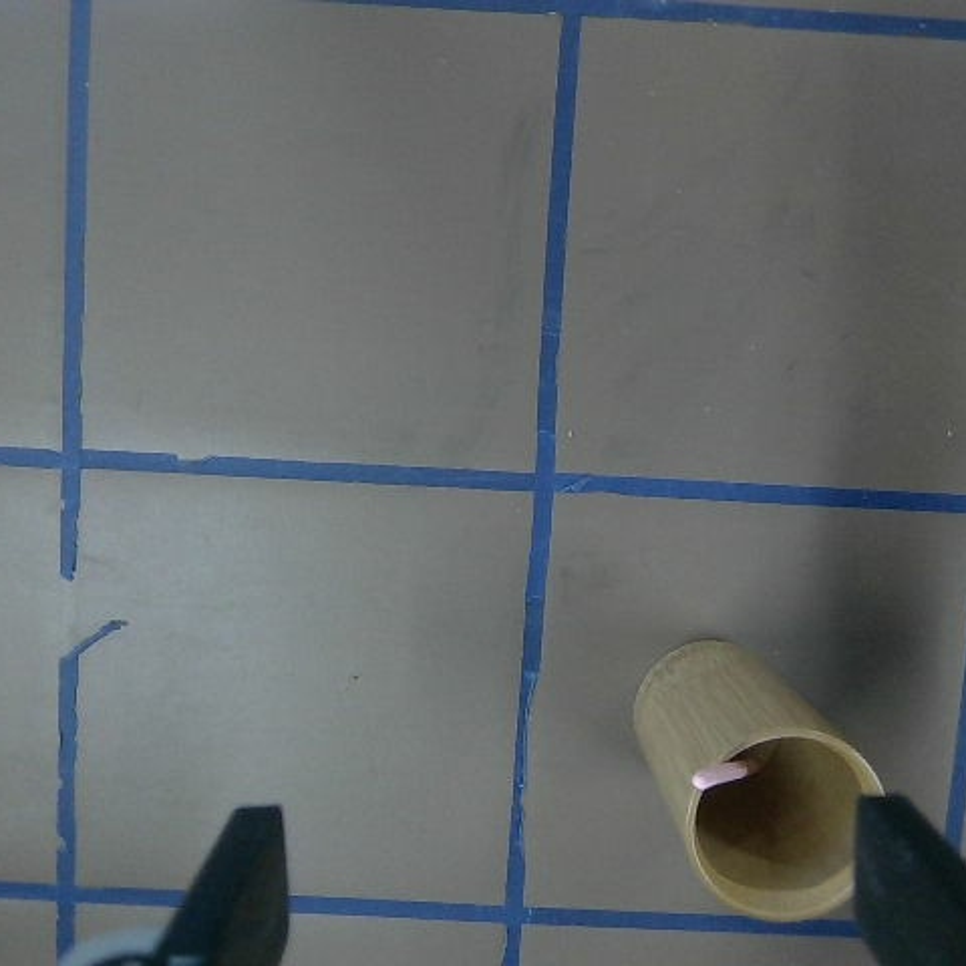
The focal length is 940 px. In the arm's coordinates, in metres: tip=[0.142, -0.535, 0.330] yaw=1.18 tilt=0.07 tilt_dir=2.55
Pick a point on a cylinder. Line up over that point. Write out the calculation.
Cylinder: pixel (753, 795)
Going straight down, the gripper lands at: (511, 566)
Offset right in the image ≈ 0.121 m
Offset up in the image ≈ -0.117 m
Image right, in the arm's axes = (cos(yaw), sin(yaw)) = (cos(1.18), sin(1.18)) = (0.381, 0.925)
Image up, in the arm's axes = (-sin(yaw), cos(yaw)) = (-0.925, 0.381)
Move = offset right × image right + offset up × image up = 0.121 × (0.381, 0.925) + (-0.117) × (-0.925, 0.381) = (0.154, 0.067) m
Goal = tip + move = (0.142, -0.535) + (0.154, 0.067) = (0.296, -0.468) m
Length of the move = √(0.154² + 0.067²) = 0.168 m
Lined up before moving (within 0.02 m)? 0.168 ≥ 0.02, so no
